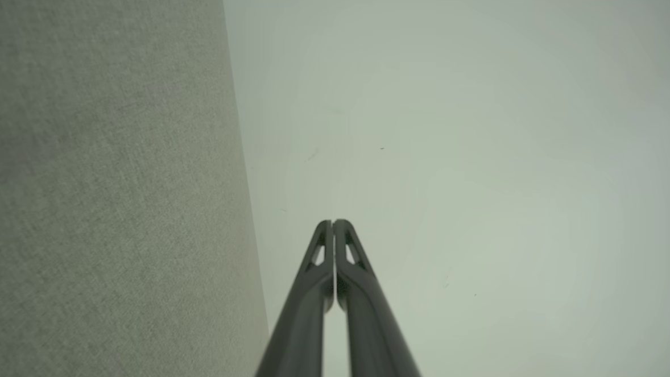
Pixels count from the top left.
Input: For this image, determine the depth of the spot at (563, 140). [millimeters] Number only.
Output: 529
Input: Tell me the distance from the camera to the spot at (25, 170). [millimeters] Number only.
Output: 96
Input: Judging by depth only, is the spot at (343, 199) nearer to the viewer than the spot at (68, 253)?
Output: No
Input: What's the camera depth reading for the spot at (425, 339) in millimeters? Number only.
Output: 799
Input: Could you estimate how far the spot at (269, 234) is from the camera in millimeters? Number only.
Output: 660
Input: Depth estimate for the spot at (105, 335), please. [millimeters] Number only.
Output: 132
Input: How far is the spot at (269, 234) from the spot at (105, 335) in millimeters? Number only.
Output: 531
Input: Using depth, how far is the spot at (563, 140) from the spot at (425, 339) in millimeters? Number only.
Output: 616
